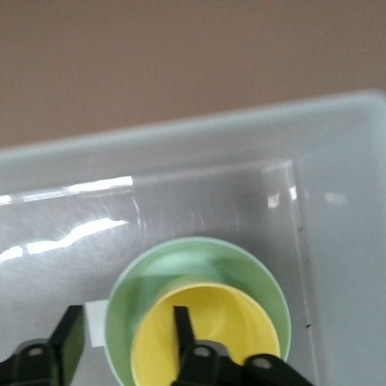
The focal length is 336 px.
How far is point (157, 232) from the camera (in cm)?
26.3
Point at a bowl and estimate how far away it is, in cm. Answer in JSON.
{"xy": [198, 260], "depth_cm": 23.6}
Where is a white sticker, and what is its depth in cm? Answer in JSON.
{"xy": [95, 322], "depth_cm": 26.4}
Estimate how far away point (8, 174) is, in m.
0.20
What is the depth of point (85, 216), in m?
0.26
